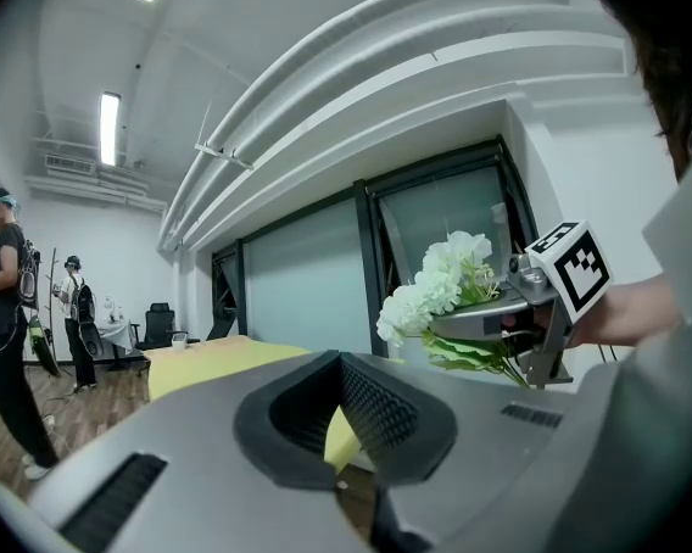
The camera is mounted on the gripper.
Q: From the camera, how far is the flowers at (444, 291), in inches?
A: 7.2 inches
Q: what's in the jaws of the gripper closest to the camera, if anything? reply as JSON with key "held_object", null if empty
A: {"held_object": null}
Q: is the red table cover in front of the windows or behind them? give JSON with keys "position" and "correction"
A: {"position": "in front of the windows", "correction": "the table cover is yellow, not red"}
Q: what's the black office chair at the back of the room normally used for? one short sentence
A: It's for sitting on, usually at a desk.
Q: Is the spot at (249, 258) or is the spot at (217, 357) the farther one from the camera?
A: The spot at (249, 258)
